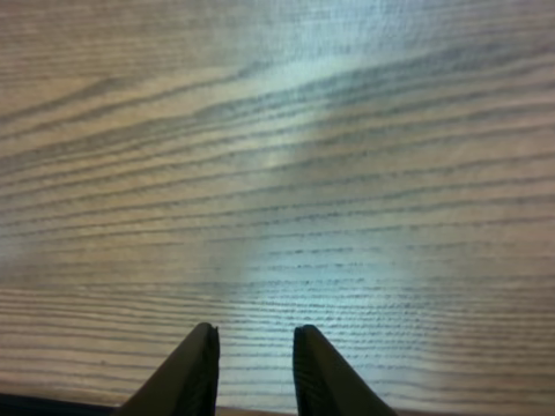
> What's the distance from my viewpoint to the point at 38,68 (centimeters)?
Close to 18.4 centimeters.
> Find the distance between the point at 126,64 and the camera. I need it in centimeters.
The camera is 17.8 centimeters from the point at 126,64.
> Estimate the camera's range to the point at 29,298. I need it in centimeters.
About 22.6 centimeters from the camera.
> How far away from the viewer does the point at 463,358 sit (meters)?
The depth is 0.196 meters.
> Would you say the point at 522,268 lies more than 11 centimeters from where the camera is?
Yes.
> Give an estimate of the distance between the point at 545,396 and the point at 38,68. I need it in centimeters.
About 30.6 centimeters apart.
